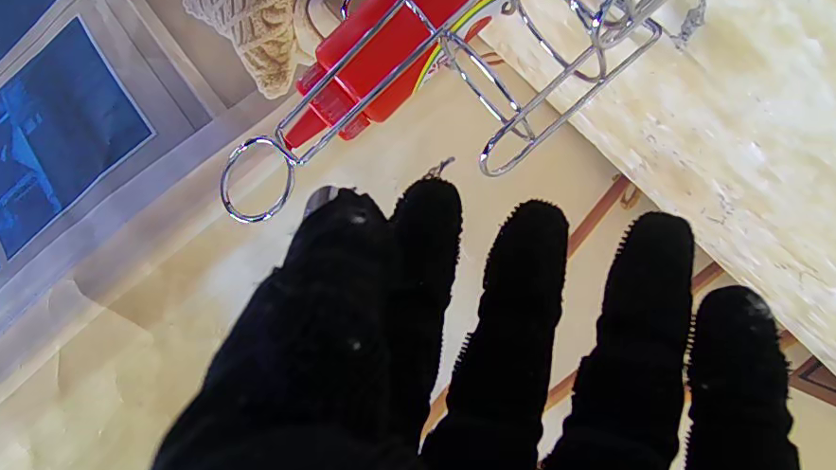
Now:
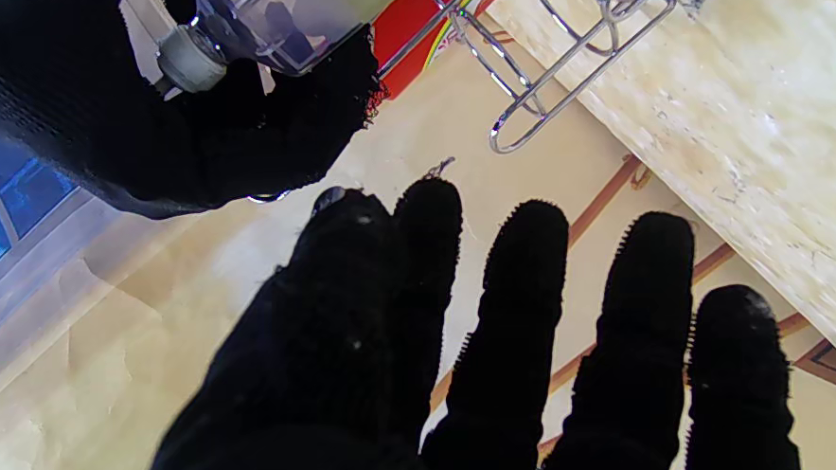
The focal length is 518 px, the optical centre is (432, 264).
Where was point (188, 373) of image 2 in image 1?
[179, 395]
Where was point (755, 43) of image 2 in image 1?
[741, 75]
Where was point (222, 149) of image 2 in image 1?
moved
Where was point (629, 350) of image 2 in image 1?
on the gripper
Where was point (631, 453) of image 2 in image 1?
on the gripper
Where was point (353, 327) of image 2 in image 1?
on the gripper
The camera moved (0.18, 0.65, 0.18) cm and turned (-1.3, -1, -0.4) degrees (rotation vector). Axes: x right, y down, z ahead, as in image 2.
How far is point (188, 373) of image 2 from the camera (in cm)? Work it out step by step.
Same point in image 1: (179, 395)
Lens distortion: small
With the camera's turn undone = (179, 395) rotated by (1.3, 1, 0.4) degrees = (191, 380)
Disparity in y = 380 - 373 = 7 px, too small to triangulate
Estimated depth ≈ 48.0 cm
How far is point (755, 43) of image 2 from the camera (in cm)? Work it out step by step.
Same point in image 1: (741, 75)
Lens distortion: small
With the camera's turn undone = (741, 75) rotated by (1.3, 1, 0.4) degrees = (758, 62)
Disparity in y = 62 - 43 = 19 px
Pixels from centre = 62 - 264 = -202 px
Depth = (focal length · move down - pixels from centre · move ahead) / disparity = (518 · 0.65 - (-202) · 0.18) / 19 = (336.7 - (-36.36)) / 19 = 373.06 / 19 = 19.6 cm
